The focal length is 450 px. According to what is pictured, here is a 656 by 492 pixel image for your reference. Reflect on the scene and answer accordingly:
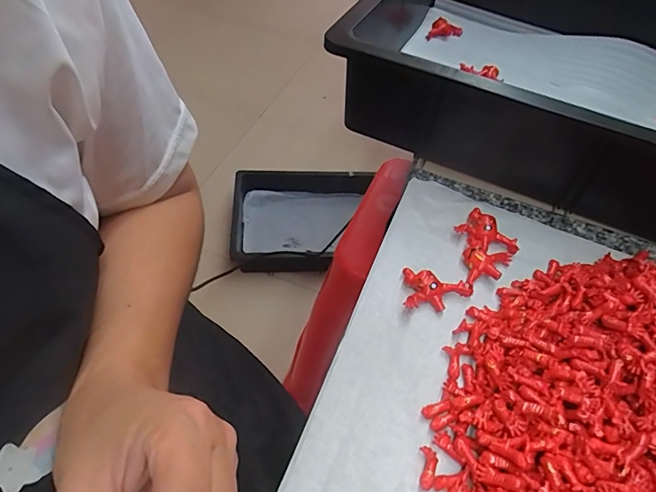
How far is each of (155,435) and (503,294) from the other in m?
0.250

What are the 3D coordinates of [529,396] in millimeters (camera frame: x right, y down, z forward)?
(115, 86, 254)

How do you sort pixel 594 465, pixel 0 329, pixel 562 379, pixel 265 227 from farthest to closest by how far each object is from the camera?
pixel 265 227, pixel 562 379, pixel 594 465, pixel 0 329

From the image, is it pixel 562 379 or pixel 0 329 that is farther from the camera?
pixel 562 379

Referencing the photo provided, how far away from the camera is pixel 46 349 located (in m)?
0.198

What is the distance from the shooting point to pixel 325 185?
1360mm

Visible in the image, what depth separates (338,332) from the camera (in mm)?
675

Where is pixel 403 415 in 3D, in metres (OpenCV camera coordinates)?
(0.045, 0.101, 0.265)

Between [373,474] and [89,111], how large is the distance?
0.235 meters

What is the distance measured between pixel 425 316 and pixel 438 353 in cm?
2.9

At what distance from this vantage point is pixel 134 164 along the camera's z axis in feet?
0.937

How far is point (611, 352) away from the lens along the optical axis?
0.267 meters

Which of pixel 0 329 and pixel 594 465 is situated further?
pixel 594 465

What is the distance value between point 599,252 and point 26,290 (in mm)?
374

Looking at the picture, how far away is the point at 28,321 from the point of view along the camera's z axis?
19.3 centimetres

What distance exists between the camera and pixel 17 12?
175mm

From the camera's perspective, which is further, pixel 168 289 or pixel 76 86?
pixel 168 289

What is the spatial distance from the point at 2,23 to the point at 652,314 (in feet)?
1.168

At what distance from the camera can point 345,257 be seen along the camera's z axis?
0.657 meters

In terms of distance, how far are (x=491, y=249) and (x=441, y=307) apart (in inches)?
2.87

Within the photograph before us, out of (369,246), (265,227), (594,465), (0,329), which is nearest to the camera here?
(0,329)

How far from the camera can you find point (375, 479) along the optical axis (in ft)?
0.792

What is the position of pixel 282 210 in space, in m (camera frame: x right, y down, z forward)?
(-0.132, -0.104, 1.326)
